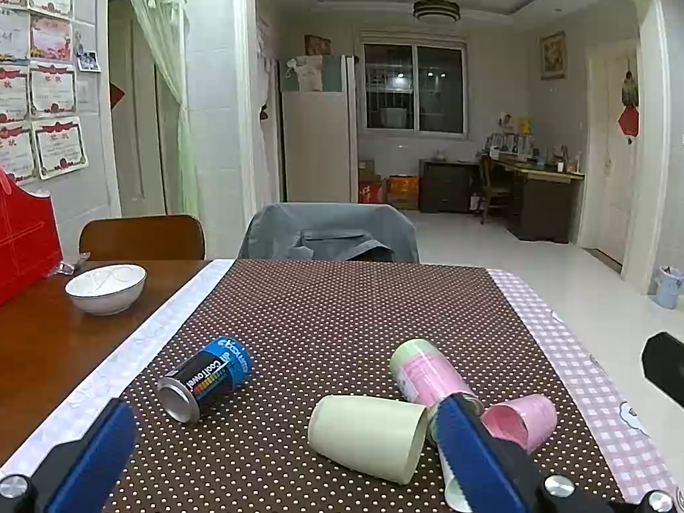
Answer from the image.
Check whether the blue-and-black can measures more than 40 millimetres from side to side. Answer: Yes.
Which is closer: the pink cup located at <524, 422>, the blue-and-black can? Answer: The pink cup.
